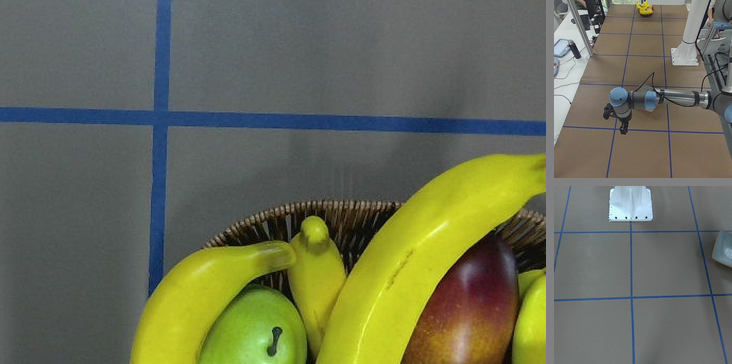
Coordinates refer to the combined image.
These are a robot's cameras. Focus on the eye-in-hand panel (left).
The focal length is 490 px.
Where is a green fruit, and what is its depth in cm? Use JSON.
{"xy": [250, 346], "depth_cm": 27.0}
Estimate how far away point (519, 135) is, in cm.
33.4
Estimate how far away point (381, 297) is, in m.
0.264
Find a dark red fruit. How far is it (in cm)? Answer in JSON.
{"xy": [461, 320], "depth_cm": 27.6}
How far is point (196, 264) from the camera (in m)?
0.275
